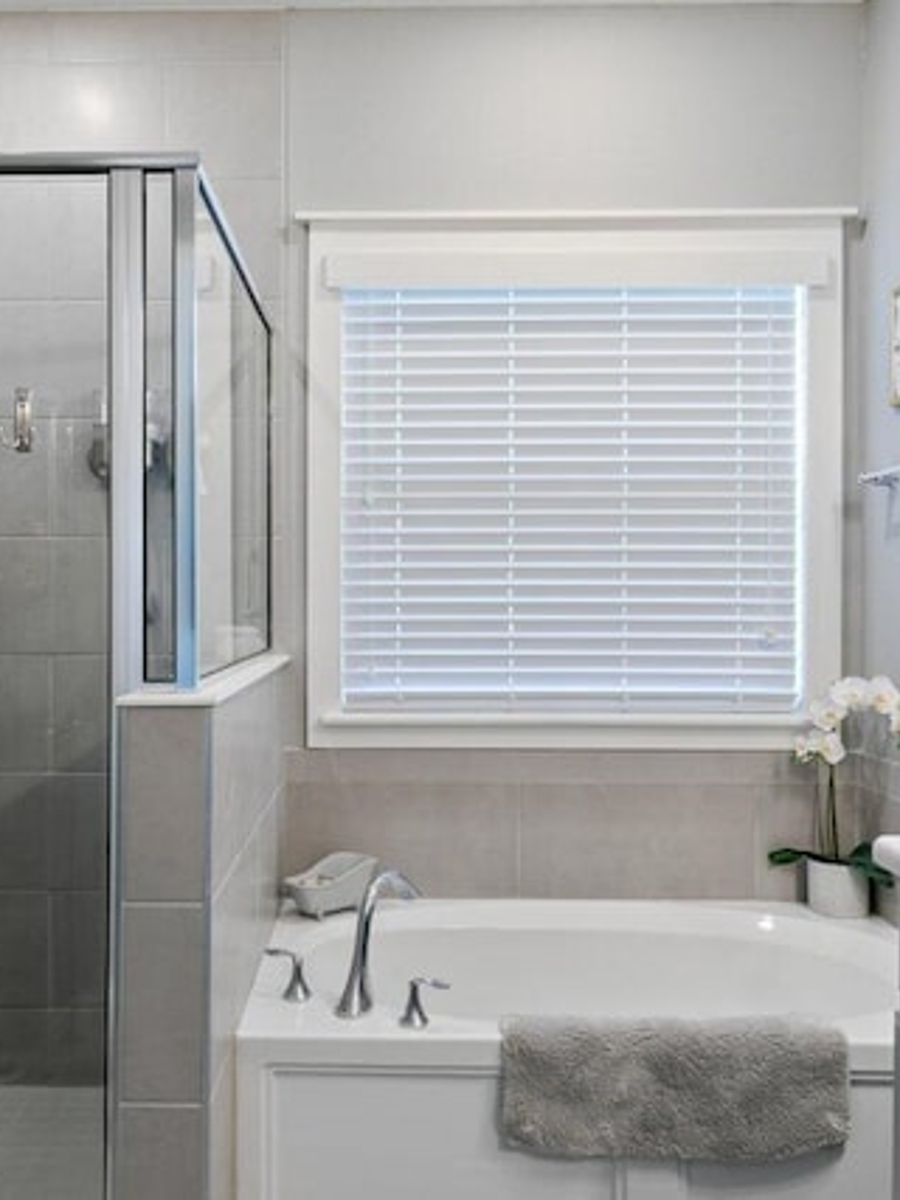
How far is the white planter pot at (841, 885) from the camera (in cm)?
237.9
